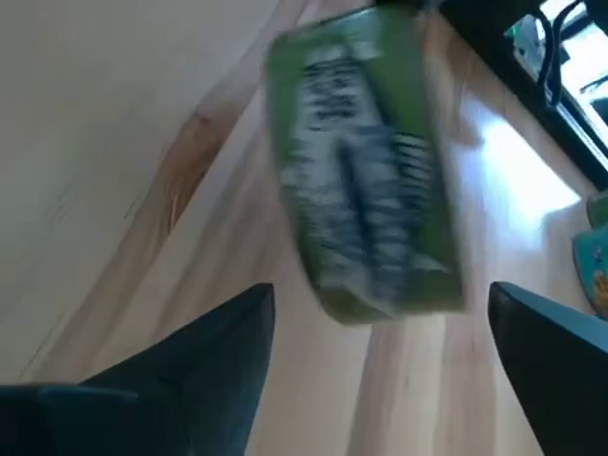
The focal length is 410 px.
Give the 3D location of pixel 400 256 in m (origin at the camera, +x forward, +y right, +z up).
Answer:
(0.087, 0.021, -0.006)

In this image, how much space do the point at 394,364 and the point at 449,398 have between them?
0.04 metres

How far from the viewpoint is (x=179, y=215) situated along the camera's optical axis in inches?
5.53

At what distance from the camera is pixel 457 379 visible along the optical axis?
0.614ft

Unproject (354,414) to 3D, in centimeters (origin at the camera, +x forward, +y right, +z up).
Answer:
(14.9, 1.9, -6.9)

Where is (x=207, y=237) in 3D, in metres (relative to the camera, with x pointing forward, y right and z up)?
(0.143, -0.032, -0.003)

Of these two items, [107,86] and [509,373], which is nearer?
[509,373]

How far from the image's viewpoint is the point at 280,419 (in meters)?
0.13

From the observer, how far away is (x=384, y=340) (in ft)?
0.56

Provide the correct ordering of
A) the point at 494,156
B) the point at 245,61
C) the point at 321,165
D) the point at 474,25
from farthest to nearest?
the point at 474,25 → the point at 494,156 → the point at 245,61 → the point at 321,165

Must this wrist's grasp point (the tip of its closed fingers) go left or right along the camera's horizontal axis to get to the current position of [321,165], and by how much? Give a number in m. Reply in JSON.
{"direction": "left", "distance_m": 0.019}

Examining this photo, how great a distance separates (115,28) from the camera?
0.15m

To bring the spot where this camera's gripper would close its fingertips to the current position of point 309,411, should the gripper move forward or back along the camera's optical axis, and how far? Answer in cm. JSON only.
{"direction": "forward", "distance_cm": 3.3}

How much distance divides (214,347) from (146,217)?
75 millimetres

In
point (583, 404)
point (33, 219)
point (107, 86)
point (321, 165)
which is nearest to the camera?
point (583, 404)

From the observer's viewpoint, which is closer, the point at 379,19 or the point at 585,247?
the point at 379,19

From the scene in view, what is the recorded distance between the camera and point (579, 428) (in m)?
0.07

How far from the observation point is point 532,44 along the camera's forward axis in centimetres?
37.0

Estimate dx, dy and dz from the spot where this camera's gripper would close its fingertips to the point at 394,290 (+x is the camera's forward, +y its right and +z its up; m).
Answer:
(-0.018, -0.002, 0.005)

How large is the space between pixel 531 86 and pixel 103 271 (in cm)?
39.4

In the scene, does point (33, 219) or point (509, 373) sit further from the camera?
point (33, 219)

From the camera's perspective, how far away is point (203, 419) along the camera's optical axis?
6.9 cm

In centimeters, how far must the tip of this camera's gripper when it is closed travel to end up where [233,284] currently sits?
5.8

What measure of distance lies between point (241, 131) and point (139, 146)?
4.1 centimetres

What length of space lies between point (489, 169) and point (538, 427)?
0.24 meters

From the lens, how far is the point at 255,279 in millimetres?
147

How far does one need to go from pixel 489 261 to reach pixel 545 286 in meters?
0.07
